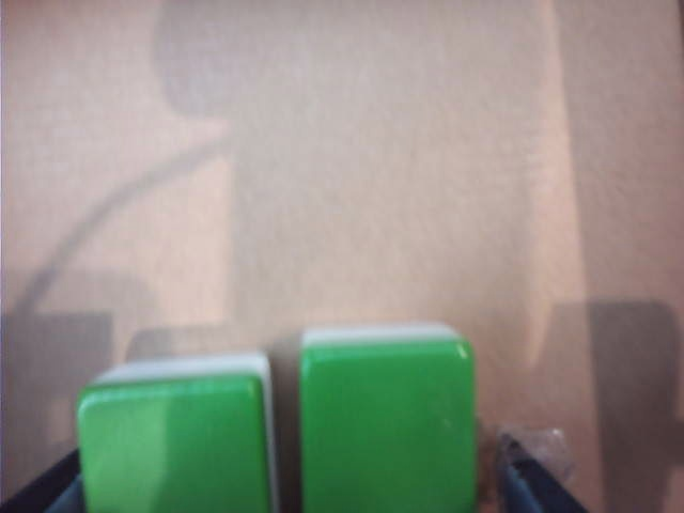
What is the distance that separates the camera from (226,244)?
0.344 feet

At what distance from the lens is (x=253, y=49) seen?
0.10 metres

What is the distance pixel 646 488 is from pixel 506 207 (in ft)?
0.24

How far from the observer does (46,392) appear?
0.343 feet

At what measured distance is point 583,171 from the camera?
10.9 cm

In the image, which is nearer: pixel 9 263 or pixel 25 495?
pixel 25 495

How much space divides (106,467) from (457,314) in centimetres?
7.4

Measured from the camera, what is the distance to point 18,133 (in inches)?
3.99

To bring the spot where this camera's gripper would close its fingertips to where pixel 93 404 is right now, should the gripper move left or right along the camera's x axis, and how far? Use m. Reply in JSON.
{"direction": "left", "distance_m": 0.035}

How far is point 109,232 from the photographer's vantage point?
10.3 cm

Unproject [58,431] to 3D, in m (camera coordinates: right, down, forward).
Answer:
(-0.063, 0.038, 0.105)

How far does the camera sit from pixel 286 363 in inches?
4.21

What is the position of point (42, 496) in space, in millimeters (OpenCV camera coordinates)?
(-49, 38, 77)

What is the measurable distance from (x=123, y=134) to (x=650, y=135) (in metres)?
0.12

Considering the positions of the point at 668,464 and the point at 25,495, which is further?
the point at 668,464

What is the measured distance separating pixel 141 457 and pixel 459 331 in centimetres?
6.7

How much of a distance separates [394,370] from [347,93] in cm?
5.9

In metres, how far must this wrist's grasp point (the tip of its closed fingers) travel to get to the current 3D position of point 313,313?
0.03

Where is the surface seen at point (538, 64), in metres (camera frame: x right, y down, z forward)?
(0.041, -0.042, 0.107)

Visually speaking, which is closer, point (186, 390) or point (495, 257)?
point (186, 390)

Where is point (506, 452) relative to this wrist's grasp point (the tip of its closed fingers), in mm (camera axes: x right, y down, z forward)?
(40, 0, 1)

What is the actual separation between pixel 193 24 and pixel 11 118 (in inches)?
1.68

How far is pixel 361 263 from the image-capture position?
10.7cm

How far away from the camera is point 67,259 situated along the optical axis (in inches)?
4.06

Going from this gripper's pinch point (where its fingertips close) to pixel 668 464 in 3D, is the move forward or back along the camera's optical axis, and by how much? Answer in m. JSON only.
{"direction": "forward", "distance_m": 0.018}
